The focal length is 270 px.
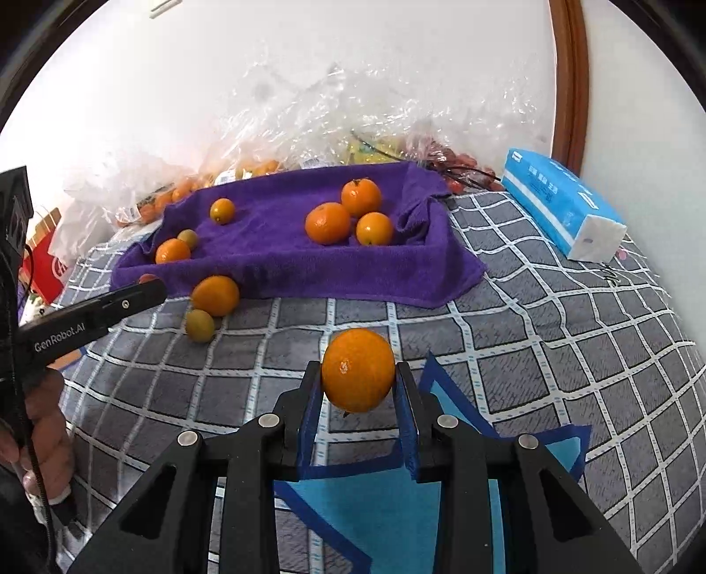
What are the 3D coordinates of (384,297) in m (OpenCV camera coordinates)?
(0.018, -0.002, 0.189)

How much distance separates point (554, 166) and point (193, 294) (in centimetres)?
39.0

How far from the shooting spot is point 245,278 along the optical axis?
194 millimetres

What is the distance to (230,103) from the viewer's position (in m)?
0.326

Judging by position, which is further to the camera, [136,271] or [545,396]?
[136,271]

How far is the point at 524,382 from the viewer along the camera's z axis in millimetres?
126

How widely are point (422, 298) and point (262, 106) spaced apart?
0.411 meters

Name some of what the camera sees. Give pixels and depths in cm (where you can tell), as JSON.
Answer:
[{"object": "small greenish fruit", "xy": [200, 326], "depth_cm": 17.1}, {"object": "red box", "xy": [44, 270]}, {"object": "blue tissue pack", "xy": [561, 203], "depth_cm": 19.6}, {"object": "purple towel", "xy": [283, 247]}, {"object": "yellow-orange fruit", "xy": [215, 295], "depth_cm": 18.1}]

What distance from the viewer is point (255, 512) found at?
0.137 feet

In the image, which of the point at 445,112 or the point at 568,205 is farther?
the point at 445,112

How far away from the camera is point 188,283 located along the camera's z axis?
8.00 inches

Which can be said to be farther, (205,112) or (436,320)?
(205,112)

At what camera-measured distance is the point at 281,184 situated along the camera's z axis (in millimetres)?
337

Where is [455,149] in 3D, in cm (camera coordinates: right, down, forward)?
(15.2, -23.6, 36.1)

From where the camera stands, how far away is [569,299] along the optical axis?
0.522 feet

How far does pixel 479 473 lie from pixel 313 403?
0.058 m

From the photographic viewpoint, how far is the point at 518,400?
0.121 m

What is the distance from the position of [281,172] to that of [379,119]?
158 mm
